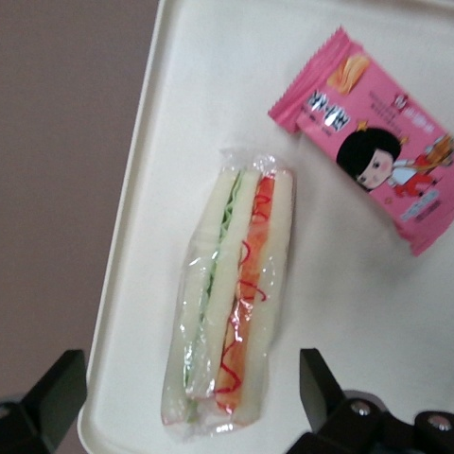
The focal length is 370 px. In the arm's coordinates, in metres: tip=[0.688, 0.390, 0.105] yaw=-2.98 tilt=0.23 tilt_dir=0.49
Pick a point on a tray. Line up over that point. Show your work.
Tray: at (356, 312)
Going straight down, the gripper lands at: (225, 297)
Gap right in the image ≈ 0.079 m
Gap up in the image ≈ -0.023 m
Image right, in the arm's axes = (cos(yaw), sin(yaw)) = (cos(-2.98), sin(-2.98)) = (-0.987, -0.161)
Image up, in the arm's axes = (-sin(yaw), cos(yaw)) = (0.161, -0.987)
Move = gap right * image right + gap up * image up = 0.079 * (-0.987, -0.161) + (-0.023) * (0.161, -0.987) = (-0.082, 0.010) m
Target = tip + move = (0.688, 0.390) + (-0.082, 0.010) = (0.606, 0.400) m
Length of the move = sqrt((-0.082)^2 + 0.010^2) = 0.083 m
Lined up before moving (within 0.02 m)? 0.083 >= 0.02, so no
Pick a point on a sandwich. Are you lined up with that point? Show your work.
Sandwich: at (231, 294)
Going straight down, the gripper lands at: (225, 297)
Gap right in the image ≈ 0.003 m
Gap up in the image ≈ 0.001 m
Image right, in the arm's axes = (cos(yaw), sin(yaw)) = (cos(-2.98), sin(-2.98)) = (-0.987, -0.161)
Image up, in the arm's axes = (-sin(yaw), cos(yaw)) = (0.161, -0.987)
Move = gap right * image right + gap up * image up = 0.003 * (-0.987, -0.161) + 0.001 * (0.161, -0.987) = (-0.003, -0.001) m
Target = tip + move = (0.688, 0.390) + (-0.003, -0.001) = (0.685, 0.389) m
Length of the move = sqrt((-0.003)^2 + (-0.001)^2) = 0.003 m
Lined up (within 0.02 m)? 0.003 < 0.02, so yes
